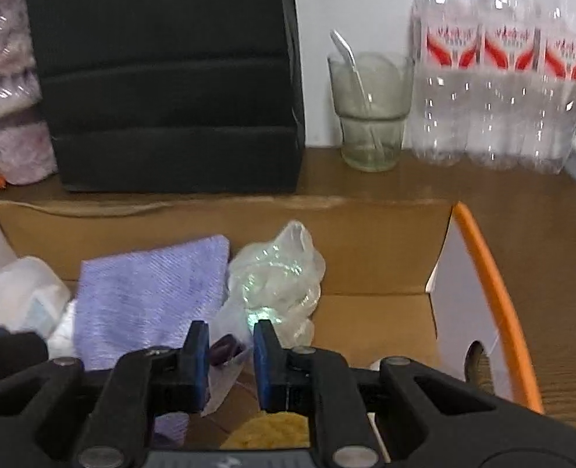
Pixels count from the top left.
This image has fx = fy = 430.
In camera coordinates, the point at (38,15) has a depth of 32.6 cm.
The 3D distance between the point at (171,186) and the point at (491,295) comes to 32.0 cm.
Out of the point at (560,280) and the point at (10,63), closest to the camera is the point at (560,280).
